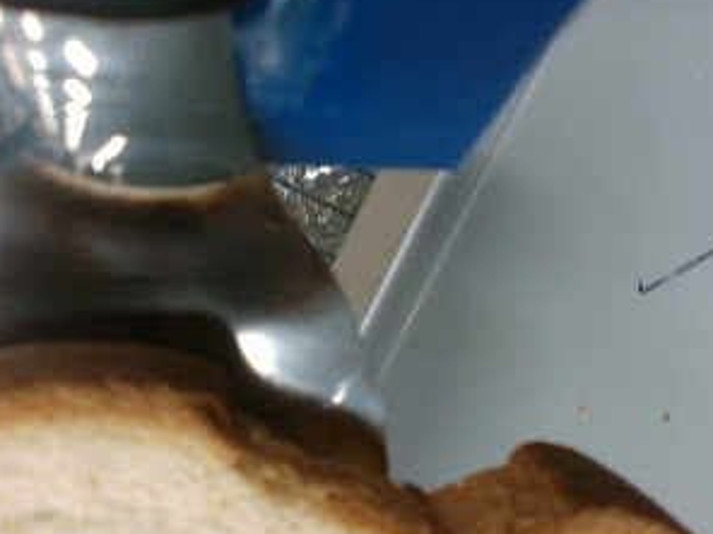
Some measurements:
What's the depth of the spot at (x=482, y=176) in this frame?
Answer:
It's about 183 millimeters away.
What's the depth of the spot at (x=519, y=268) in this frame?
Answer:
It's about 192 millimeters away.
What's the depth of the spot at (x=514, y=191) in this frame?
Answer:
It's about 186 millimeters away.
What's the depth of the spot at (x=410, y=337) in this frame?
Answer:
It's about 190 millimeters away.
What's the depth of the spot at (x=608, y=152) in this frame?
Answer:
It's about 190 millimeters away.
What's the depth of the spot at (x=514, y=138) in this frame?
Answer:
It's about 182 millimeters away.
